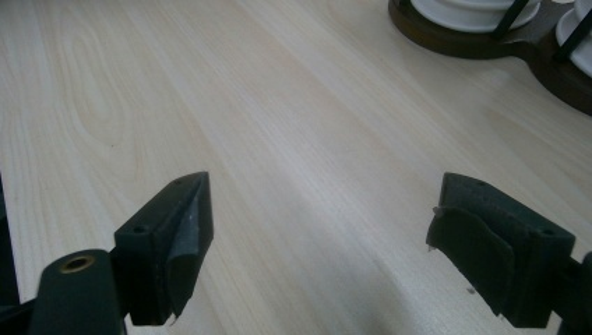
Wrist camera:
(1) Is it the spot at (577,39) or the spot at (529,224) that's closer to the camera?
Solution: spot at (529,224)
(2) what's the real distance the spot at (507,274) to the spot at (379,293)
(Unit: centimeters)
Solution: 7.0
(3) How far away does the spot at (507,274) sit from the point where this was shot? (Unit: centimeters)
Solution: 6.8
(4) Which sits further from the lens, the spot at (397,191) or the spot at (379,293)?
Solution: spot at (397,191)
